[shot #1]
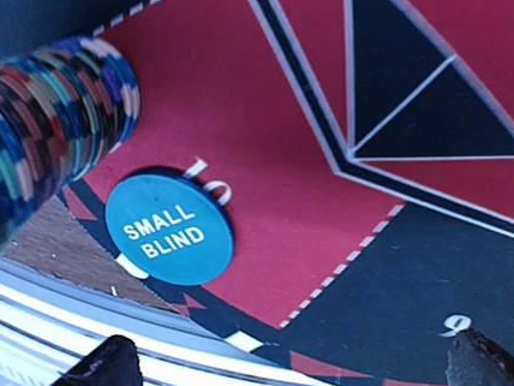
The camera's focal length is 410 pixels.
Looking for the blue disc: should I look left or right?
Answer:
left
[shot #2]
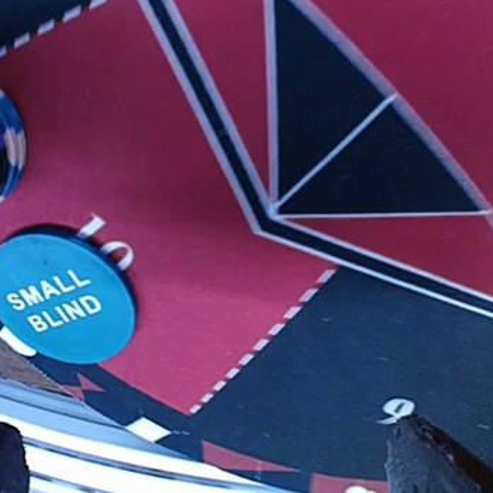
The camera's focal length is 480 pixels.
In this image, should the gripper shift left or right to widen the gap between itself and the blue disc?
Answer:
right
